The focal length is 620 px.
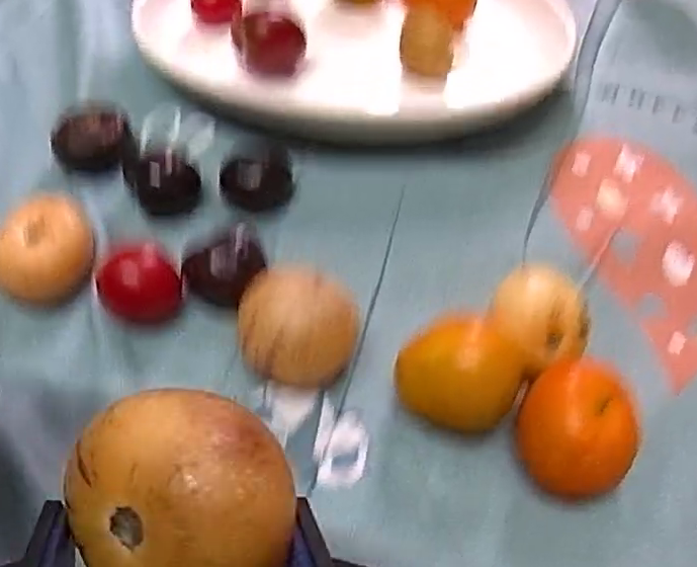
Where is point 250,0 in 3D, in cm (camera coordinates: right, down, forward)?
(-5.4, -18.8, 38.0)

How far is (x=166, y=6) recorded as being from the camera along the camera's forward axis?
13.71 inches

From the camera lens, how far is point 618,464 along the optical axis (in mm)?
181

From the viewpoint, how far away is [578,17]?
0.40 meters

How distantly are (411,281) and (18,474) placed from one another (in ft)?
0.54

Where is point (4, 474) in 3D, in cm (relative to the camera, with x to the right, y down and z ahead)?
(-11.9, 6.6, 18.6)

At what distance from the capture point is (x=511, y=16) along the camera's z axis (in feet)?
1.19

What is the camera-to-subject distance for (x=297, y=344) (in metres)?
0.20

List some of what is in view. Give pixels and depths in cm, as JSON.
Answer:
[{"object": "tan round fruit", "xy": [177, 508], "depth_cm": 9.1}]

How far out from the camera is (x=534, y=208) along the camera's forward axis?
0.28 metres

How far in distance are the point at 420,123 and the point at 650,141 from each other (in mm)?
146

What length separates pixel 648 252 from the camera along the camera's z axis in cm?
26.5

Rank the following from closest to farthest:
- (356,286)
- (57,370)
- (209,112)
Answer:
(57,370), (356,286), (209,112)

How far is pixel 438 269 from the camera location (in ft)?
0.83

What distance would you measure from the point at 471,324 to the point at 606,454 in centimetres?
6.1

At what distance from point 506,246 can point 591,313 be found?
0.149 feet

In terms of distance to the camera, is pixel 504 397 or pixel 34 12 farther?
pixel 34 12

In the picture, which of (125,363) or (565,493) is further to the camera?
(125,363)
